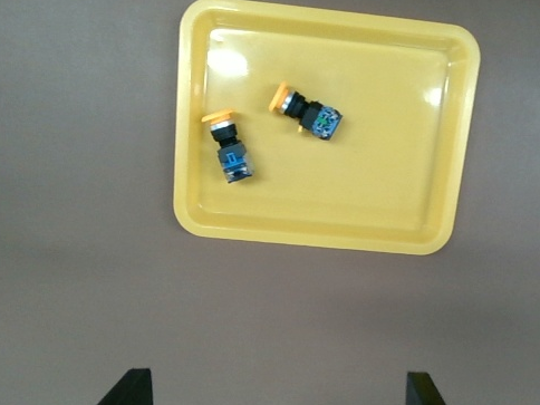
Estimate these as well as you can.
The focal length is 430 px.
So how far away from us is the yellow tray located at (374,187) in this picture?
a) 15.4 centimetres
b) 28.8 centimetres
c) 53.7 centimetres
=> c
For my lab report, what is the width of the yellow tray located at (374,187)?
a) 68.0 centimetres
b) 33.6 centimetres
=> b
